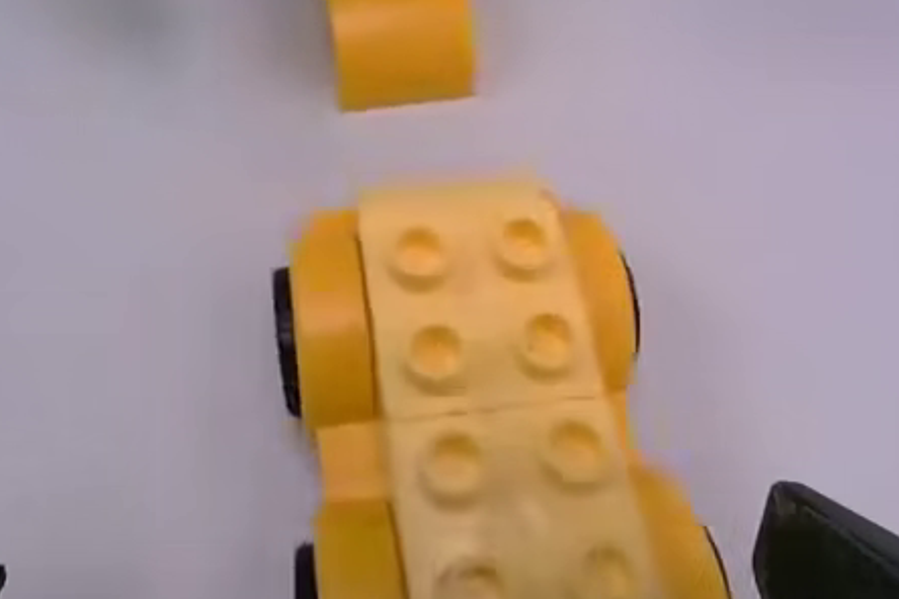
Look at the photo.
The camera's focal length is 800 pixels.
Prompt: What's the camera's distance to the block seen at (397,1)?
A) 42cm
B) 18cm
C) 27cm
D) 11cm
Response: B

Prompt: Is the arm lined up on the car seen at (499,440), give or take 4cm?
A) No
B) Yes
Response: B

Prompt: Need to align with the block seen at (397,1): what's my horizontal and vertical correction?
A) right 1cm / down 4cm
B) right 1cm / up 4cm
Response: B

